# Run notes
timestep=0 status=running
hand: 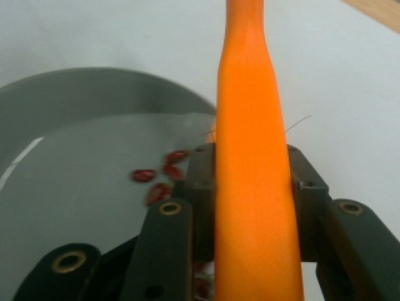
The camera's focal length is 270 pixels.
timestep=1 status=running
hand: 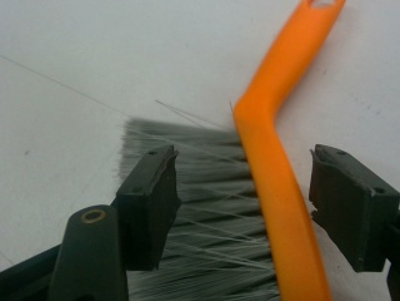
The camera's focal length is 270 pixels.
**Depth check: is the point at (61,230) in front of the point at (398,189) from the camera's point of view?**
Nope

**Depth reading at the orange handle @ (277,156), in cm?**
10 cm

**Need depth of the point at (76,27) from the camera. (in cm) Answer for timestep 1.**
22 cm

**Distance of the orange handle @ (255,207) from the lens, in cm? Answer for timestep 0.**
8 cm

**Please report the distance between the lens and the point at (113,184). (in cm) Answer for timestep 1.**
14 cm

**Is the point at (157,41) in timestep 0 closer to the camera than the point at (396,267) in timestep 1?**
Nope

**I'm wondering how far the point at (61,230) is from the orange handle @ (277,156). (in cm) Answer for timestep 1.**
11 cm

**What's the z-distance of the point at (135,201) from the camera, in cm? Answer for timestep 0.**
18 cm

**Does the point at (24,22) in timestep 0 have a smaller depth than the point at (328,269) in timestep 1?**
Nope

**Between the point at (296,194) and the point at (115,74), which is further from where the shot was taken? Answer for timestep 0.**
The point at (115,74)

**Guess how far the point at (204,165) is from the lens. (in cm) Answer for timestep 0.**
9 cm

